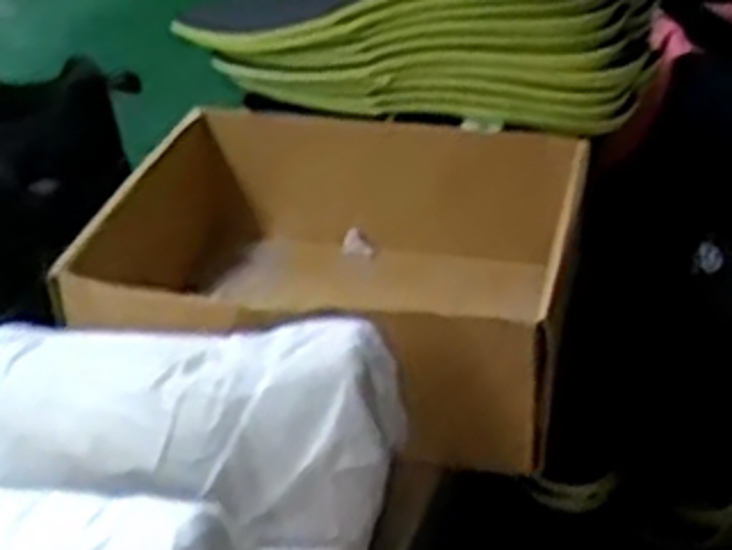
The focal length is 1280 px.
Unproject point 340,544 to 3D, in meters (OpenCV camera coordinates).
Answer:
(-0.010, 0.120, 0.587)

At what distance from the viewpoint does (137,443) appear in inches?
22.74

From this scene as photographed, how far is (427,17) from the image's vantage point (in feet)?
2.628

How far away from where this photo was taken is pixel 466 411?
664 millimetres

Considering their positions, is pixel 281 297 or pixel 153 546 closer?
pixel 153 546

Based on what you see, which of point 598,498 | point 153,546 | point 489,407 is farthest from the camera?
point 598,498

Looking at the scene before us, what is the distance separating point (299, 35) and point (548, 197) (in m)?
0.192

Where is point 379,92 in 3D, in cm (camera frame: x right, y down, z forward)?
(1.0, -11.9, 83.0)

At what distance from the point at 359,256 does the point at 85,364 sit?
0.282 metres

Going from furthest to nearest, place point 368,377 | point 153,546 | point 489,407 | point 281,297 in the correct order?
1. point 281,297
2. point 489,407
3. point 368,377
4. point 153,546

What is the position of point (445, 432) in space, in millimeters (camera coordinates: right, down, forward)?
(43, 82, 679)

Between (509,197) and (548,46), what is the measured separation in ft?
0.344

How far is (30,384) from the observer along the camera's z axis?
1.967 feet

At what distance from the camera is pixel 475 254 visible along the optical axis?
87.0 centimetres

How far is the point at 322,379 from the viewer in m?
0.567

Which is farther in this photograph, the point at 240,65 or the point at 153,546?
the point at 240,65

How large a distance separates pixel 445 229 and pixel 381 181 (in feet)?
0.178

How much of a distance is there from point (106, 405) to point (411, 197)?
0.335m

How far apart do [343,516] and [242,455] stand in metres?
0.053

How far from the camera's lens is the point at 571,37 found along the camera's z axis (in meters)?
0.794

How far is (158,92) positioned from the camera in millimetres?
1308

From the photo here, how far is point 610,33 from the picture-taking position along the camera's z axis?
31.59 inches

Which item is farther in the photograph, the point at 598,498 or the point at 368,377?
the point at 598,498
